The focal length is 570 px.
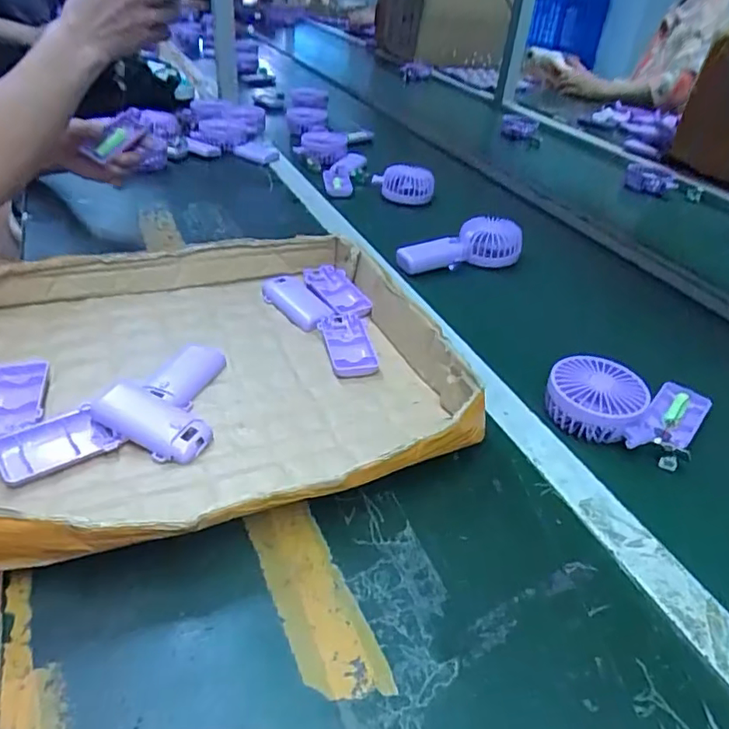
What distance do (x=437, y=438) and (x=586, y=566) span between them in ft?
0.46

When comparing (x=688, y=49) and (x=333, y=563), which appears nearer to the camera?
(x=333, y=563)

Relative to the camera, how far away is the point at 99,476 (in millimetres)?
433

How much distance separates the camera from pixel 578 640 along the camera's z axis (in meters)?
0.37

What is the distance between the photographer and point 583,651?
36.0 centimetres

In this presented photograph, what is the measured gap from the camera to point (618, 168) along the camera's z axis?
123.9 centimetres

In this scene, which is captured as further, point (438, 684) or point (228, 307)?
point (228, 307)

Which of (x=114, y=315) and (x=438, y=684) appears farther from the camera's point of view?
(x=114, y=315)

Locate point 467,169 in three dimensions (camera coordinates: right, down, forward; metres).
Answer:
(0.202, -0.381, 1.111)

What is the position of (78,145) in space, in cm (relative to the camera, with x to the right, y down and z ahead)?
(-38.9, -29.7, 77.0)

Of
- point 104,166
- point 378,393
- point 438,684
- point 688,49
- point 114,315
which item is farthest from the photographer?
point 688,49

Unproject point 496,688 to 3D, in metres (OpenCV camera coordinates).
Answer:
(0.078, 0.192, 0.335)

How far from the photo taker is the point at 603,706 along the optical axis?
334 mm

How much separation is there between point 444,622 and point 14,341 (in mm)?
486

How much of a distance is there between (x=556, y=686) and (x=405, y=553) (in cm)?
12.3

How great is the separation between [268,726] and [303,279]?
0.48 metres

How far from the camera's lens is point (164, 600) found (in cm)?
36.6

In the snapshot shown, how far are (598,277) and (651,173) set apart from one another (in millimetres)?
561

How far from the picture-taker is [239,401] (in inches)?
20.18

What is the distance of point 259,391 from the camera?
0.53 m

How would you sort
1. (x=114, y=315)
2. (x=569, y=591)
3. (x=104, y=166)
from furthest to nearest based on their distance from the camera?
(x=104, y=166) > (x=114, y=315) > (x=569, y=591)

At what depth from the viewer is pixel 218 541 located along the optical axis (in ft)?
1.33

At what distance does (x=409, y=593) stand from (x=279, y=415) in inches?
7.76
